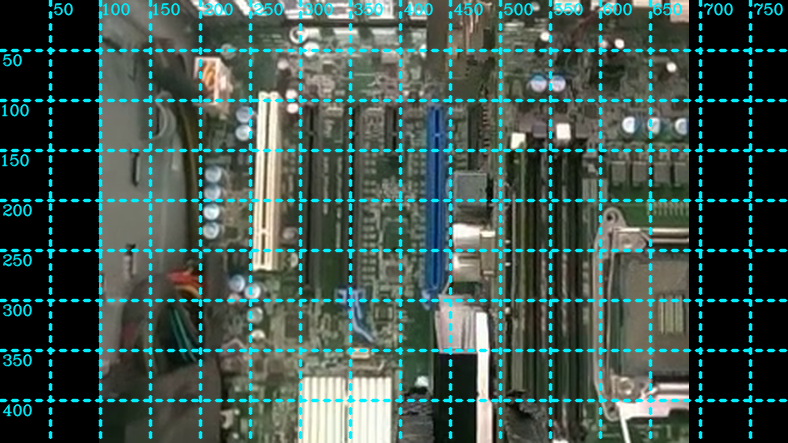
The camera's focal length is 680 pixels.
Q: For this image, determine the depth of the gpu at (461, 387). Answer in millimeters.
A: Somewhere near 130 millimetres.
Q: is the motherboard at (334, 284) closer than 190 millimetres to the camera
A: no
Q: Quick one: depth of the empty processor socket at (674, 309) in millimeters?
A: Its depth is about 324 millimetres.
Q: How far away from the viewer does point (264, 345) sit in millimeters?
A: Around 335 millimetres.
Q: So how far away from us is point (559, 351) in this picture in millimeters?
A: 323 millimetres, roughly.
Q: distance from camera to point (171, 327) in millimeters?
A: 298 millimetres.
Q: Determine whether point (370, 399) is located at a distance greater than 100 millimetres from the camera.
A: yes
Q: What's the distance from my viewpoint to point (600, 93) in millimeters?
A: The camera is 334 millimetres from point (600, 93).
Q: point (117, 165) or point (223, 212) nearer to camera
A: Point (117, 165) sits closer.
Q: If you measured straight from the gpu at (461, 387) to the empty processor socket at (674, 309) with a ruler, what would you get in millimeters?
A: It's about 231 millimetres.
